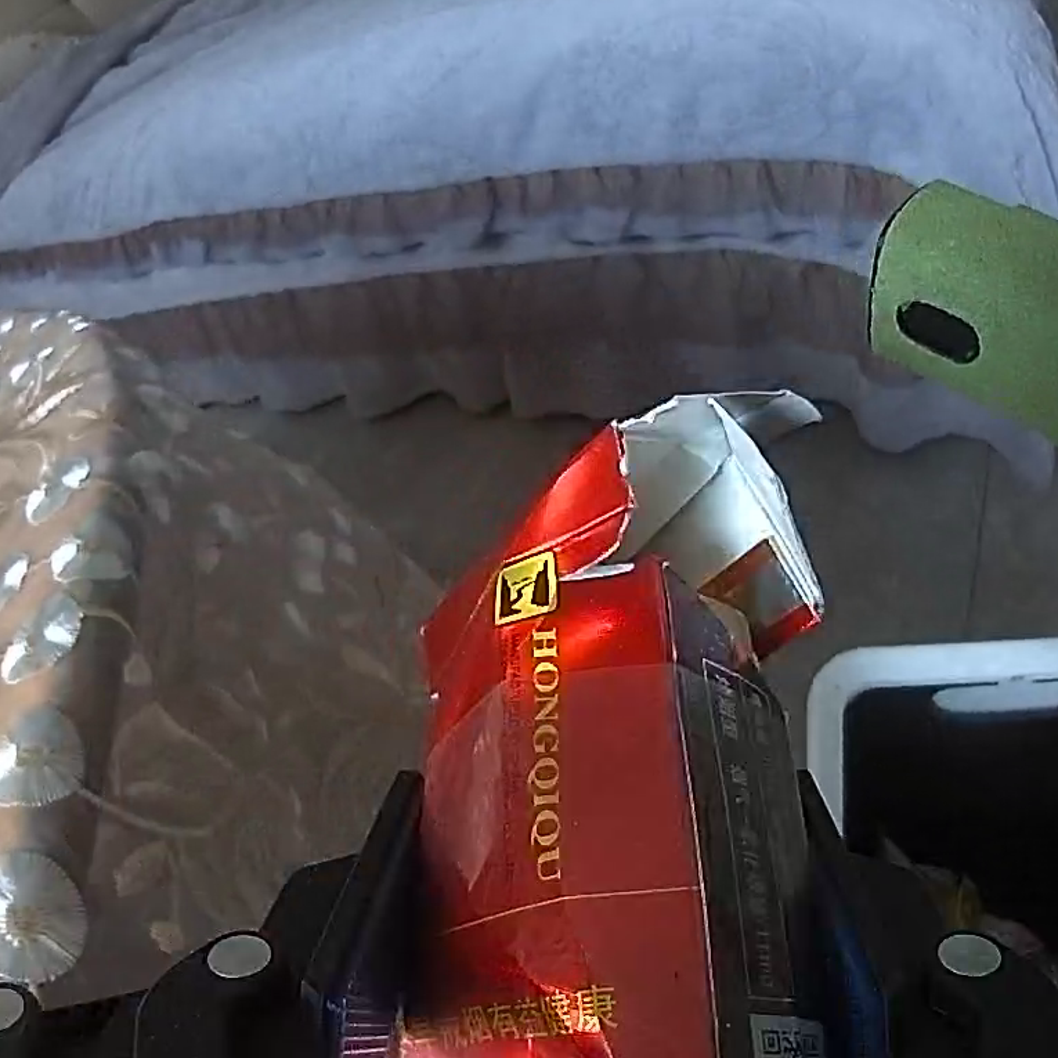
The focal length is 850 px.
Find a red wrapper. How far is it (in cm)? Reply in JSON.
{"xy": [610, 1036], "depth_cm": 6.8}
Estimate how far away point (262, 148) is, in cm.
80.7
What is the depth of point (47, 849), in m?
0.128
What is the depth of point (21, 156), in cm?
113.1
